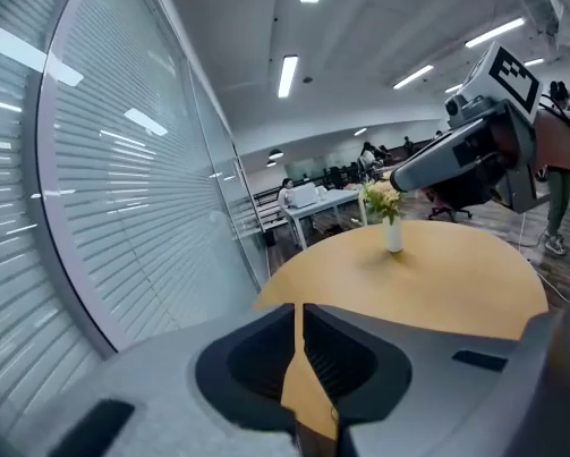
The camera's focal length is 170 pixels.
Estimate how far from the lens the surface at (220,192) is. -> 122.6 cm
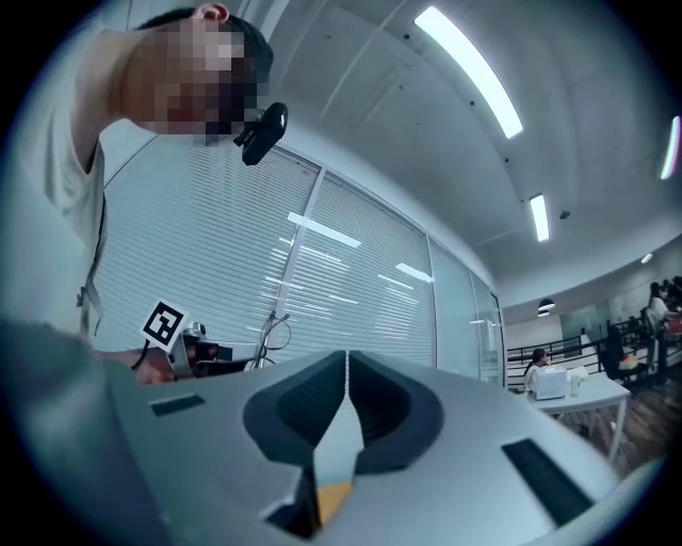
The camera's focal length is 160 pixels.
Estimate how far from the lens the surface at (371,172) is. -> 128.7 cm
